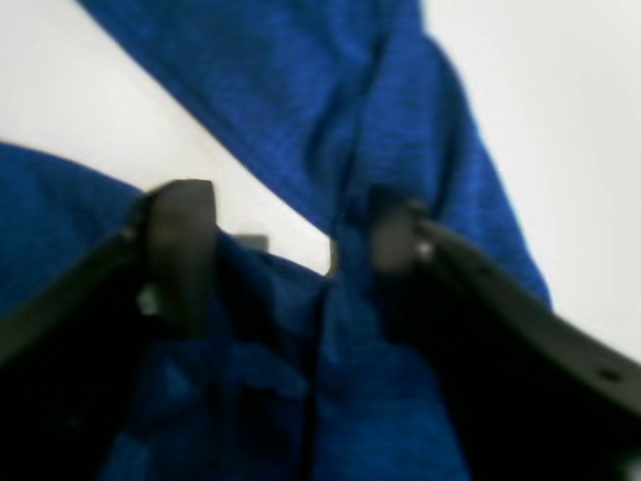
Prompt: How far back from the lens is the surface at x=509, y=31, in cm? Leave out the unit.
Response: 15.5

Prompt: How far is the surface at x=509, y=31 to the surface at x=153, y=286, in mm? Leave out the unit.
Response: 167

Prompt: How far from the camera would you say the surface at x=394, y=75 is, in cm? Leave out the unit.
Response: 13.1

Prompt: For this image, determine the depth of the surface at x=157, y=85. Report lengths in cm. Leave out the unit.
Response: 13.6

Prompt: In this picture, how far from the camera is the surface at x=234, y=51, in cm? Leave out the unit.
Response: 12.6

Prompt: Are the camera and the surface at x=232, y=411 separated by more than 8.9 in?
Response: No

